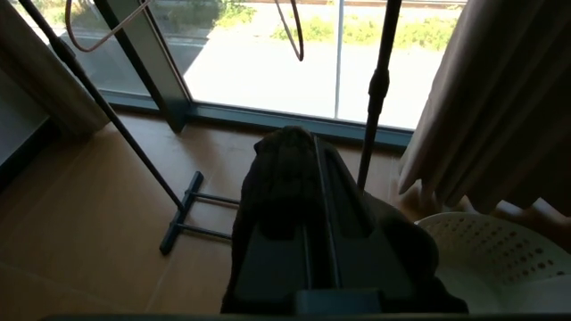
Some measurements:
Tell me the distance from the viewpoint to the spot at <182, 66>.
1.48 m
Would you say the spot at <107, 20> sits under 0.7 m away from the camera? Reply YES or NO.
NO
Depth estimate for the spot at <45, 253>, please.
1.24 m
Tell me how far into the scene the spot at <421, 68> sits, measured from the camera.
1.07 m
